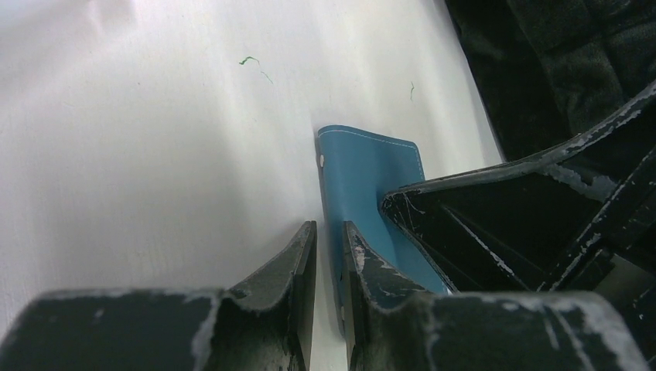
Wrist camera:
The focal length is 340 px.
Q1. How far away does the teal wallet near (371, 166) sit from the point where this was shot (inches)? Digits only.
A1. 6.9

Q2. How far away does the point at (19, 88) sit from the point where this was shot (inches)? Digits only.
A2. 3.9

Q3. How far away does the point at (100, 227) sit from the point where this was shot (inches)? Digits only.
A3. 4.1

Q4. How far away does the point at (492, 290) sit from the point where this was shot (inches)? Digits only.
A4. 4.8

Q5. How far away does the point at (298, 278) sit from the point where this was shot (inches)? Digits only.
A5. 3.4

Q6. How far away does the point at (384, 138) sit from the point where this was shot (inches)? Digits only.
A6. 7.3

